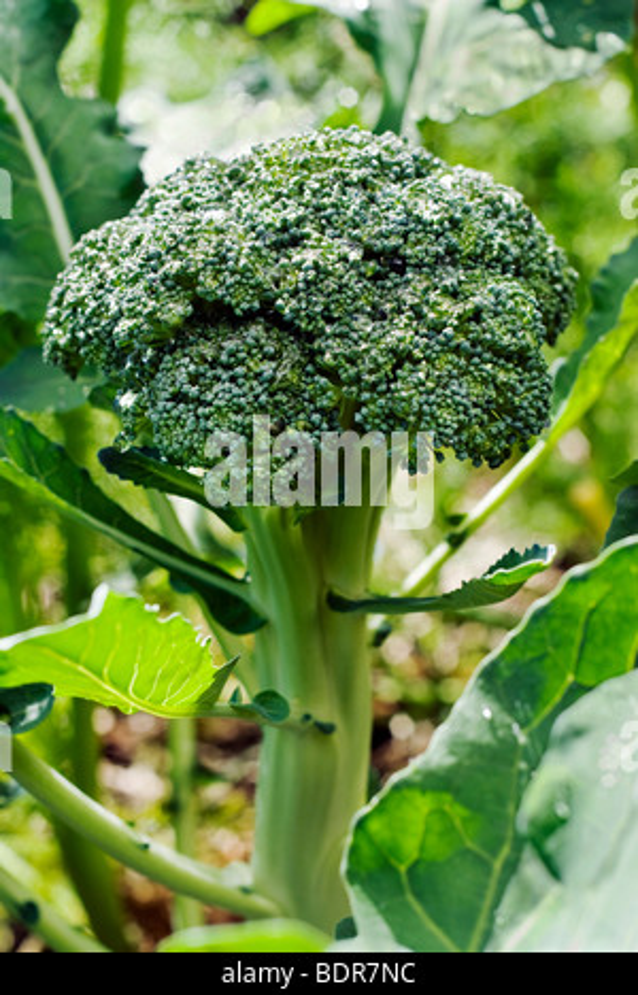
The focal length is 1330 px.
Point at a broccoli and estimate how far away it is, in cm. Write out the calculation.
Location: (320, 353)
Edges: (300, 915), (326, 137)
Apparent size = sqrt((326 - 300)**2 + (915 - 137)**2) = 778 px
Actual size ~ 22.2 cm
Depth = focal length * actual size / apparent size = 1330 * 22.2 / 778 = 38.0 cm
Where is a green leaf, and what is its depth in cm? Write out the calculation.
Location: (468, 594)
Edges: (334, 611), (551, 562)
Apparent size = sqrt((551 - 334)**2 + (611 - 562)**2) = 222 px
Actual size ~ 6.2 cm
Depth = focal length * actual size / apparent size = 1330 * 6.2 / 222 = 37.1 cm
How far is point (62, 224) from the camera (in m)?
0.488
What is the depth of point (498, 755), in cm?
30.8
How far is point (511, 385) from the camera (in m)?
0.382
